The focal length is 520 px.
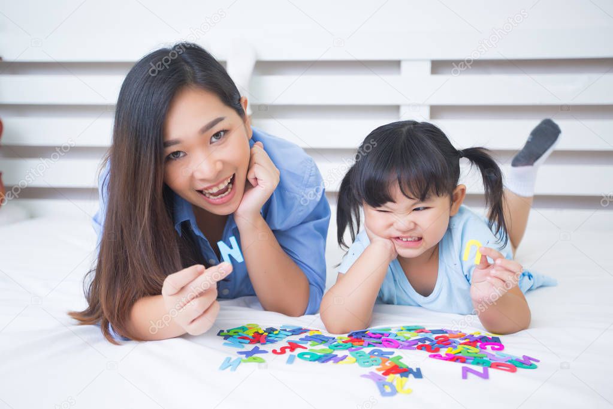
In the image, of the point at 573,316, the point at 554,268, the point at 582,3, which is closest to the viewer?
the point at 573,316

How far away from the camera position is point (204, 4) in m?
2.30

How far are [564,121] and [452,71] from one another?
0.50 meters

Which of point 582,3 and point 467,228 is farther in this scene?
point 582,3

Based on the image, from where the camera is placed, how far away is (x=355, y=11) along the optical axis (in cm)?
223

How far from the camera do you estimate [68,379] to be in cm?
79

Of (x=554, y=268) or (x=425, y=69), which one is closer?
(x=554, y=268)

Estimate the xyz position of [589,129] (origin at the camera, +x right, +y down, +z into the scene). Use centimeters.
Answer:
(115, -30, 213)

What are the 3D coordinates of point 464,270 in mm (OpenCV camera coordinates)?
(340, 142, 1133)

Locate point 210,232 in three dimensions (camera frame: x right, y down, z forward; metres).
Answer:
(-0.24, 0.07, 1.28)

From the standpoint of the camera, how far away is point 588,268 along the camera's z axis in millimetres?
1423

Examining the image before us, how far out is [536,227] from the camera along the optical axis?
2254 mm

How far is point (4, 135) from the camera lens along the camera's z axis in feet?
8.02

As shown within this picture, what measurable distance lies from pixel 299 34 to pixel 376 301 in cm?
134

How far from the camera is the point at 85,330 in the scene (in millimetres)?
981

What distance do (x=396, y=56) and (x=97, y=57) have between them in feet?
4.32

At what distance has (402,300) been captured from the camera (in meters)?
1.24

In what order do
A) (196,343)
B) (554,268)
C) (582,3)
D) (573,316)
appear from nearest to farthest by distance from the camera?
(196,343) → (573,316) → (554,268) → (582,3)

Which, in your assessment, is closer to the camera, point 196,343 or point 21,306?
point 196,343

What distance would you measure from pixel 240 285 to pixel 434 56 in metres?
1.35

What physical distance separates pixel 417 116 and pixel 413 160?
1251 millimetres

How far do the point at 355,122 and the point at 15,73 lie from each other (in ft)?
5.39

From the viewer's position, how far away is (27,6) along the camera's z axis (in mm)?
2422
